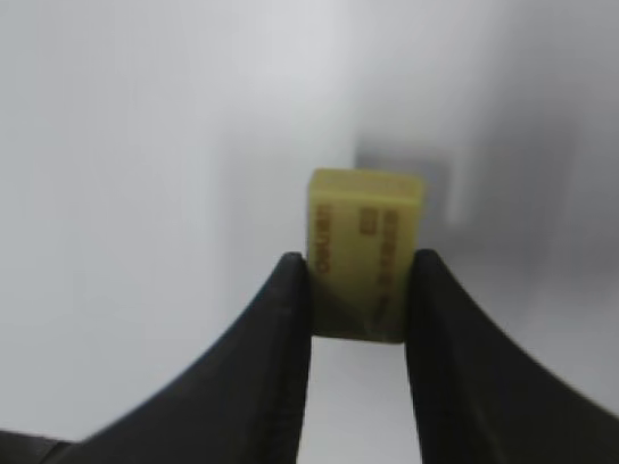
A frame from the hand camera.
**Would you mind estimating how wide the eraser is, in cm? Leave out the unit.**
2.0

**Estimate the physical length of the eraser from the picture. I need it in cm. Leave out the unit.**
3.3

